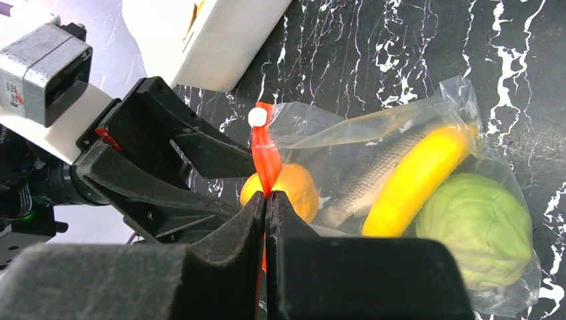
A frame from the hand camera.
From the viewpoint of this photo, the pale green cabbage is 22.8 centimetres away.
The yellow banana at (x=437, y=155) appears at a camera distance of 23.4 centimetres.
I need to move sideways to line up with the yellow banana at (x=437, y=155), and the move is 13.5 centimetres to the right.
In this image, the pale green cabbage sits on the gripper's right.
